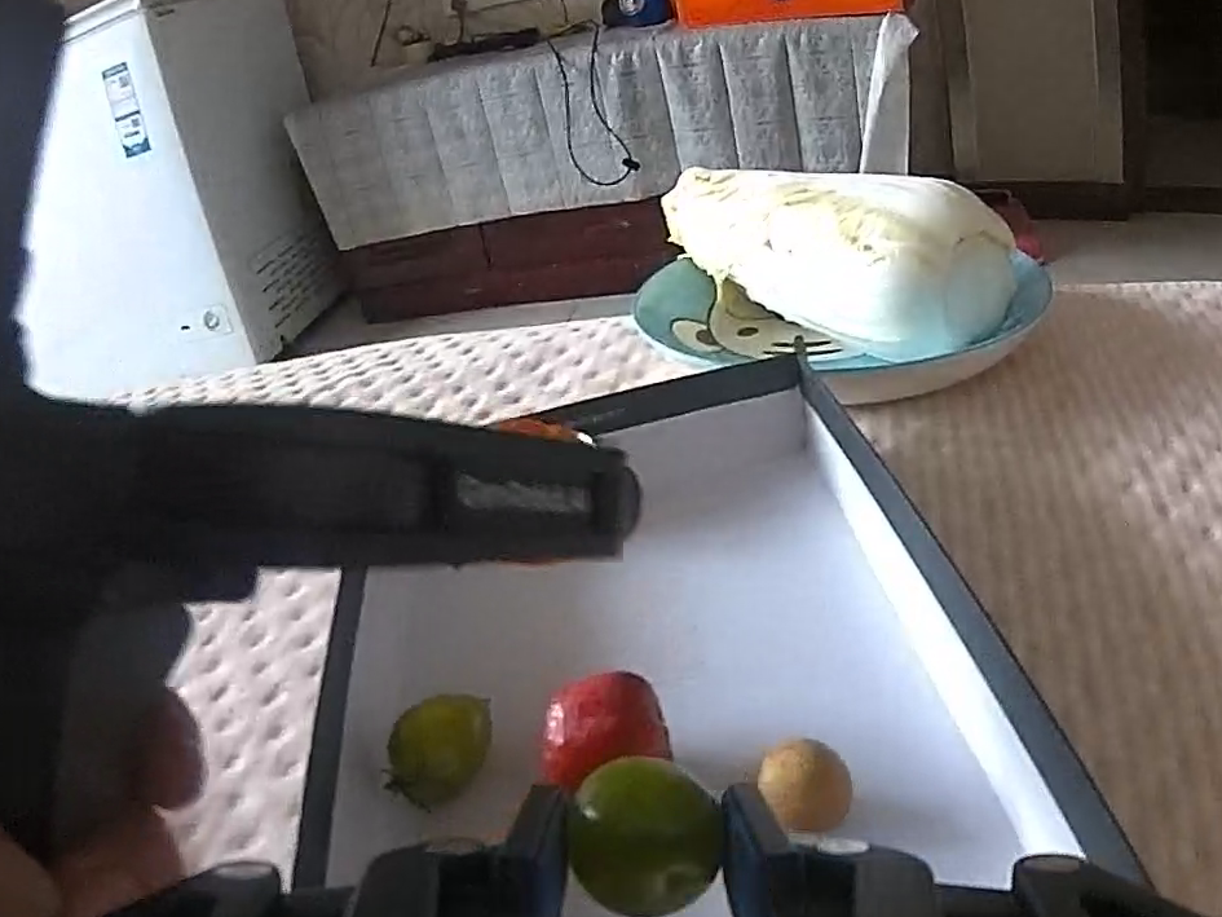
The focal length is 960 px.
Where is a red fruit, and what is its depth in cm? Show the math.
Pixel: (605, 726)
Endpoints: (541, 748), (659, 706)
Span in the image = sqrt((659 - 541)**2 + (748 - 706)**2) = 125 px
Physical span ~ 3.2 cm
Depth = focal length * physical span / span in the image = 960 * 3.2 / 125 = 24.6 cm
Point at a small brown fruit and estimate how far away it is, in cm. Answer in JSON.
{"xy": [806, 784], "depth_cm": 22.2}
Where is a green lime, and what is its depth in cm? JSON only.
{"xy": [644, 836], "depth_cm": 12.8}
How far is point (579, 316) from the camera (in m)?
1.793
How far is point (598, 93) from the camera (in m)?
1.580
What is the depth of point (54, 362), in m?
1.890
